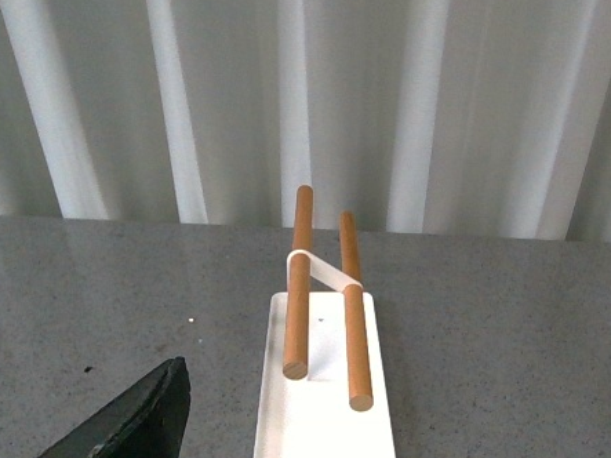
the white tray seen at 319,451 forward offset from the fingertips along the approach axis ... 0.22 m
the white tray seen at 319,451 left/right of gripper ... left
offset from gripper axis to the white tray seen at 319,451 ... left 0.04 m and down 0.27 m
